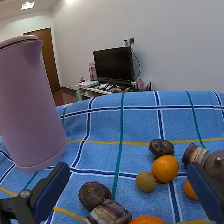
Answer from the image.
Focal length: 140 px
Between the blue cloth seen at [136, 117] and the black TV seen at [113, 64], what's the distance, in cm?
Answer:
Best guess: 169.8 cm.
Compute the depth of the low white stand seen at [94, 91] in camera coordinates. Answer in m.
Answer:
Its depth is about 2.078 m.
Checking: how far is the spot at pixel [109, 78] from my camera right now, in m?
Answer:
Around 2.031 m.
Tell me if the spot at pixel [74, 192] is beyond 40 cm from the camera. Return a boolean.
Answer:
false
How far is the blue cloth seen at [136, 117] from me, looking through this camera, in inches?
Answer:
Looks like 11.4 in.
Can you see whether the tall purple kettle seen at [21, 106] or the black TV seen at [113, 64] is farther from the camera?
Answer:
Probably the black TV.
